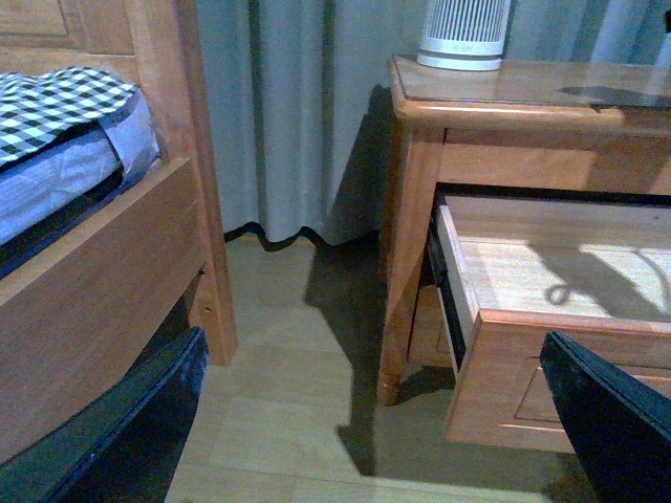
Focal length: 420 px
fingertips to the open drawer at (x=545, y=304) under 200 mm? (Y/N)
N.

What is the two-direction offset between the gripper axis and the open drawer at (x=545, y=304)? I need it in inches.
6.9 in to the right, then 5.8 in down.

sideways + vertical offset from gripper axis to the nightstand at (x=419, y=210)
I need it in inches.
3.4 in to the right, then 4.8 in down.

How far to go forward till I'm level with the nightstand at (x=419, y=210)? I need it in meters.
0.359 m.

